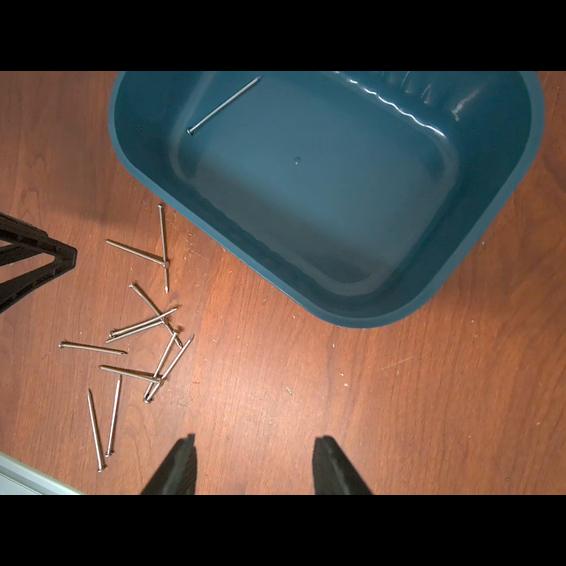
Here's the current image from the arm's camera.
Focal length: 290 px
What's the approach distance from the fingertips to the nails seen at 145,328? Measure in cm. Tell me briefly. 15.8 centimetres more.
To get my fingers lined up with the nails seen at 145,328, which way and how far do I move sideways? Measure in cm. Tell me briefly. Should be 10.6 centimetres to the left.
